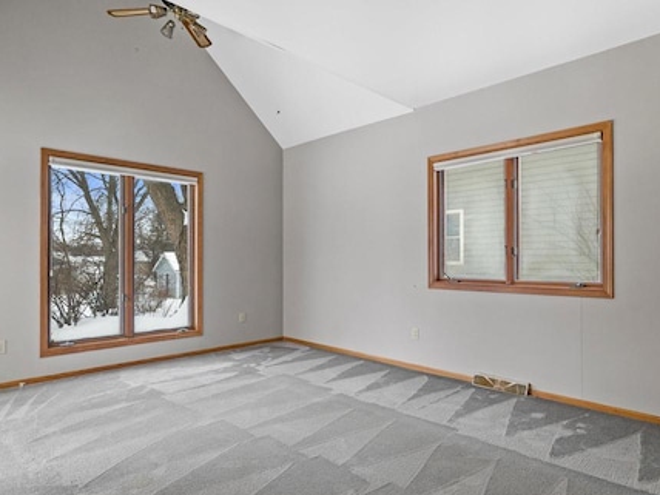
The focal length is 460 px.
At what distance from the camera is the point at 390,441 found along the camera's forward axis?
2835mm

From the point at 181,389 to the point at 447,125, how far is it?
11.2 ft

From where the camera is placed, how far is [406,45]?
3348 millimetres

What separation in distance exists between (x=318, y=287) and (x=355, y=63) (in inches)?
113

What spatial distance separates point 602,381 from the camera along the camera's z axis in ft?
11.2

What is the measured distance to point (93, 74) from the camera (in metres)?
4.46

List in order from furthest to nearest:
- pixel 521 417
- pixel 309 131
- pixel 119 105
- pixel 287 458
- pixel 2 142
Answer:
pixel 309 131, pixel 119 105, pixel 2 142, pixel 521 417, pixel 287 458

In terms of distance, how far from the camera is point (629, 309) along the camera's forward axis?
10.8 feet

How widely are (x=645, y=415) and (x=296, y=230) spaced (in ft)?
13.4

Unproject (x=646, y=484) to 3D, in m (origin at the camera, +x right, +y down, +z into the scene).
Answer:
(1.59, 1.20, 2.31)

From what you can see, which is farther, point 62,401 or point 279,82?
point 279,82

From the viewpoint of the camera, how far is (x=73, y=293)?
4427 millimetres

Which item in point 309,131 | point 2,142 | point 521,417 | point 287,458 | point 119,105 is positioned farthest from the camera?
point 309,131

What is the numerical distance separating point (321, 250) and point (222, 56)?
256cm

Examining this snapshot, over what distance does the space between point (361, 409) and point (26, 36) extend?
14.3 feet

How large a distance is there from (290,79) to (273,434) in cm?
375

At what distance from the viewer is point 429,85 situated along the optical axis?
13.4 ft

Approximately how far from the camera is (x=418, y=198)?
4643mm

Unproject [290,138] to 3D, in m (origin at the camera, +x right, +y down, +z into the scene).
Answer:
(-0.52, -1.41, 5.91)

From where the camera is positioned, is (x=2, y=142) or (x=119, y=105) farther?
(x=119, y=105)

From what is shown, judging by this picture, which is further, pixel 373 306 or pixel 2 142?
pixel 373 306

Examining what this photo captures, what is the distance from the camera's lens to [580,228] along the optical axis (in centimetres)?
369

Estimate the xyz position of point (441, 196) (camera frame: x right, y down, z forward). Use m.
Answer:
(1.10, -0.50, 4.55)
